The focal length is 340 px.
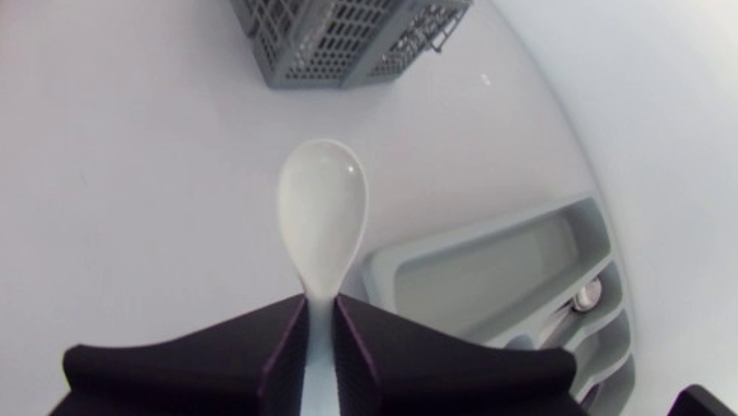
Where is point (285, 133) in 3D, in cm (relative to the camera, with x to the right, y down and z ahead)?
(-6.1, -5.5, 24.3)

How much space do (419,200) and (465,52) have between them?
0.291m

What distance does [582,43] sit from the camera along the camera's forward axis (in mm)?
531

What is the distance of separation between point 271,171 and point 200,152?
51mm

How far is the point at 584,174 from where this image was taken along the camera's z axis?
536 millimetres

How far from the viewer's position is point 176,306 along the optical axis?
164 millimetres

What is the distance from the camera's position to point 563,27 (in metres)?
0.555

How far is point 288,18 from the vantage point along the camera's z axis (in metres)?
0.209

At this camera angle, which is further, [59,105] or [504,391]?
[59,105]

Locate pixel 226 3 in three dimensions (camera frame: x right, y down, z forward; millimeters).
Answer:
(-128, -195, 263)

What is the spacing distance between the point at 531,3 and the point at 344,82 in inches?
23.58

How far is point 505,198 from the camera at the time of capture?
14.10 inches

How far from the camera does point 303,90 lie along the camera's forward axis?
26.8cm

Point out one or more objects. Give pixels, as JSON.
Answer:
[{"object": "white spoon", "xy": [319, 215]}]

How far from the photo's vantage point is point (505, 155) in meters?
0.392

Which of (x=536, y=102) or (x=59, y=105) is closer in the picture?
(x=59, y=105)

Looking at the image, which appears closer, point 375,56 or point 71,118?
point 71,118

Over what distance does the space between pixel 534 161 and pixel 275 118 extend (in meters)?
0.352
